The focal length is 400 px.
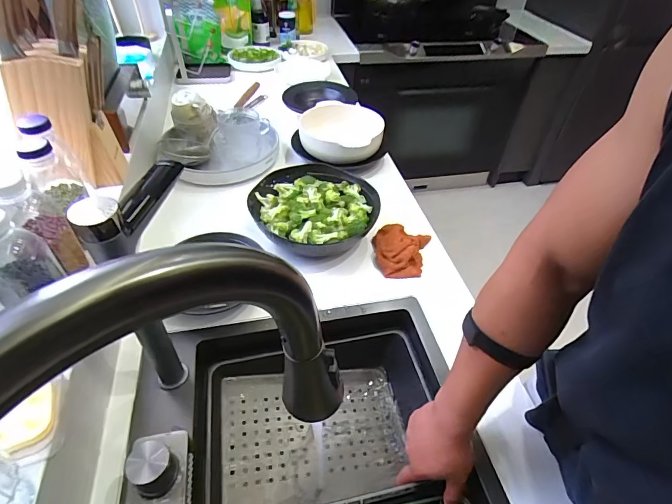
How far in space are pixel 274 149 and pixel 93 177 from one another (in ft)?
1.401

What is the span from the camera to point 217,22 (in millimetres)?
1419

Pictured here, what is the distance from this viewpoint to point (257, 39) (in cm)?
171.0

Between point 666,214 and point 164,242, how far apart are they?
3.316 feet

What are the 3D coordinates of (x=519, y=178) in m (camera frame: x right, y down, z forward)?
(1.132, -0.453, 2.441)

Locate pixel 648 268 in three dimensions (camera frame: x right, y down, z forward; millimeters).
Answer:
(200, 10, 254)

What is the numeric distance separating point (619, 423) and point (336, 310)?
0.449 meters

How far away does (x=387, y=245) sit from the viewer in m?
0.758

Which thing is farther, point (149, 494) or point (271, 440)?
point (271, 440)

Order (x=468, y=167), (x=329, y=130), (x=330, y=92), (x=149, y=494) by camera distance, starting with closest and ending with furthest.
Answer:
1. (x=149, y=494)
2. (x=329, y=130)
3. (x=330, y=92)
4. (x=468, y=167)

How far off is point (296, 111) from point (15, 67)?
70.9cm

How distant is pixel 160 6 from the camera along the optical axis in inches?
52.53

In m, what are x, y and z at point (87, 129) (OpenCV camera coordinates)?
(-0.414, -0.204, 0.661)

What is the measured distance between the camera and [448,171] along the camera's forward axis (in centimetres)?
230.2

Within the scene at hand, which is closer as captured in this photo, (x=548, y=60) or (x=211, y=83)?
(x=211, y=83)

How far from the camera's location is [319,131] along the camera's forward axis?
3.358 feet

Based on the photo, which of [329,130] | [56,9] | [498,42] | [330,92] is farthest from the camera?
[498,42]

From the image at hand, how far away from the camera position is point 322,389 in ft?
1.079

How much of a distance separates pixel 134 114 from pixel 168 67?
0.388 meters

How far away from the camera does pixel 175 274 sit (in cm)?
15.5

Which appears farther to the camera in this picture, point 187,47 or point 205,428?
point 187,47

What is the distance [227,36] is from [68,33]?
1074 millimetres

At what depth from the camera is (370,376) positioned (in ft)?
2.398
